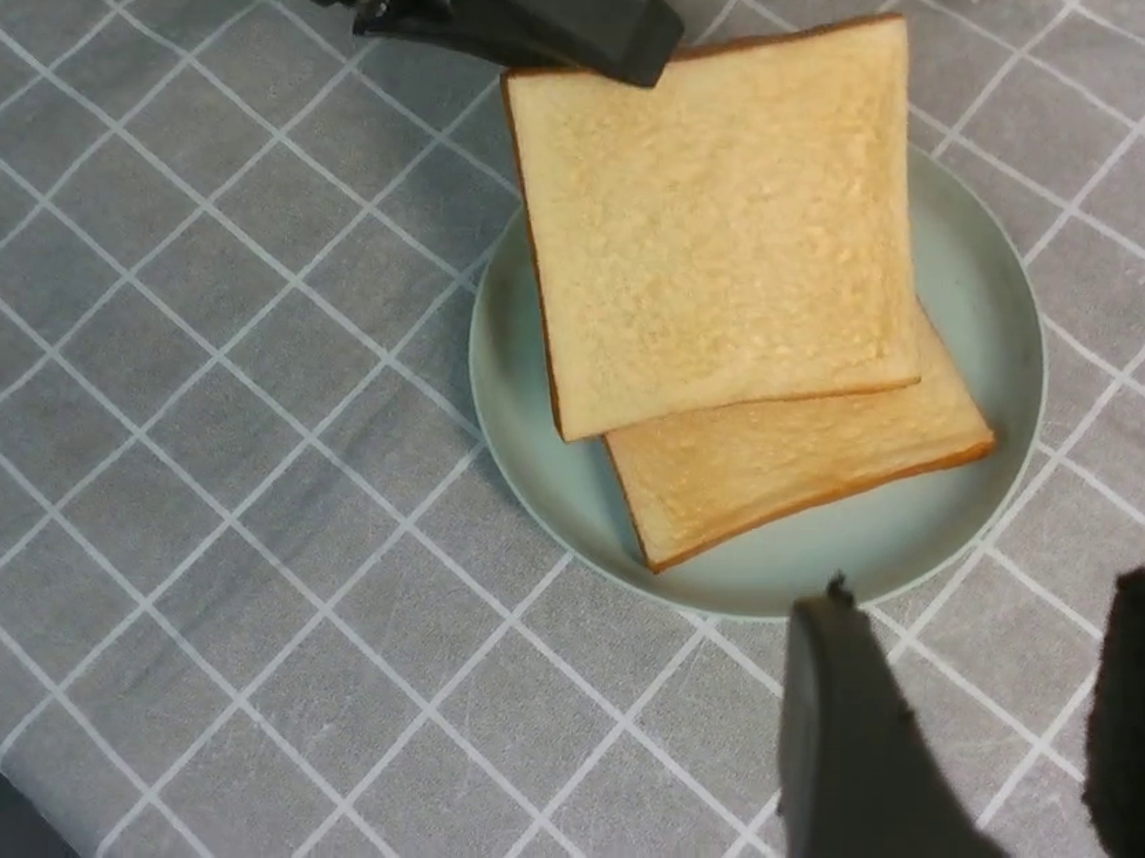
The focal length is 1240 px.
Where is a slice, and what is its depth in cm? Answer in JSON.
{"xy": [737, 464], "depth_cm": 39.7}
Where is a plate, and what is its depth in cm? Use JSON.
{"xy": [879, 537], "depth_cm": 39.9}
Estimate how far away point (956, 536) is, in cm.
38.4
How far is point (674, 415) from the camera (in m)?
0.394
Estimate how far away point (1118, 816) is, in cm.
10.6
